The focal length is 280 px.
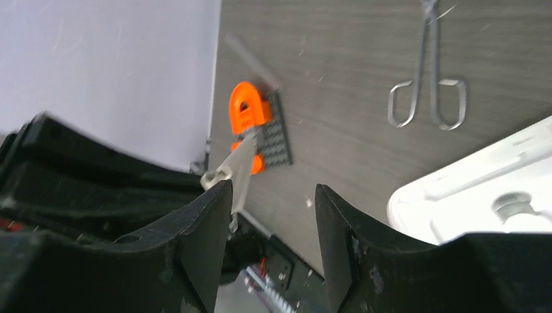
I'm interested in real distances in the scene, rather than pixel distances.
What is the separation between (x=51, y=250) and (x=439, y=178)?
1.044 ft

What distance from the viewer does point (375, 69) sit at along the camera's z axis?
0.333 m

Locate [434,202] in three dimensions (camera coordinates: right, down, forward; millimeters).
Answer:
(166, 47, 295)

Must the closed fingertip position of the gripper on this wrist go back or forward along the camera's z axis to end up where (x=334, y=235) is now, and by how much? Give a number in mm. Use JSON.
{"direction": "back", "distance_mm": 55}

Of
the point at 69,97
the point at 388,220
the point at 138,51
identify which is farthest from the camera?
the point at 138,51

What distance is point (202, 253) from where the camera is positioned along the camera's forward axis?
9.1 cm

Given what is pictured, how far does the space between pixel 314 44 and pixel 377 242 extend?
37.2 cm

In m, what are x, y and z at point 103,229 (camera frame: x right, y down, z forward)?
(-0.110, 0.045, 0.177)

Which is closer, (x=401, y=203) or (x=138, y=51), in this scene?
(x=401, y=203)

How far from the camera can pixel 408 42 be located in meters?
0.302

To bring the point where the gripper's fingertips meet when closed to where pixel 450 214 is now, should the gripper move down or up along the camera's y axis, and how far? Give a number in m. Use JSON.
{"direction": "down", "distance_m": 0.041}

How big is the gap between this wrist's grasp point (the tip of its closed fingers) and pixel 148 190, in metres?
0.088

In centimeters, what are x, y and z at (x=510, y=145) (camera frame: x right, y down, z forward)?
(20.0, -1.1, 23.9)

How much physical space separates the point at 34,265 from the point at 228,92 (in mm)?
569

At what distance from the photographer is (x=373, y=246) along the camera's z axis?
0.216 feet

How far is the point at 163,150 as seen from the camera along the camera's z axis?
0.689 meters

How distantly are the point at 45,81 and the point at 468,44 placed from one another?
24.69 inches

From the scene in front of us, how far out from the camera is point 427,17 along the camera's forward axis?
0.284m

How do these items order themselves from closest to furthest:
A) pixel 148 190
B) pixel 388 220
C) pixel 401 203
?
pixel 148 190 < pixel 401 203 < pixel 388 220

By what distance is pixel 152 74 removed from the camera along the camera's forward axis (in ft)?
1.968

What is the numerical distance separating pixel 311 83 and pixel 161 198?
293 mm

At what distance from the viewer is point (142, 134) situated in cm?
63.6

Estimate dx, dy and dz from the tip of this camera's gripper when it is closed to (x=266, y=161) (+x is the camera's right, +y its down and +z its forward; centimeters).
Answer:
(-1.6, -1.0, 34.7)

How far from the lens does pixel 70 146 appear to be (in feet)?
0.541

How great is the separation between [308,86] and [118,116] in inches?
16.39

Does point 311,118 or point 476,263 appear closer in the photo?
point 476,263
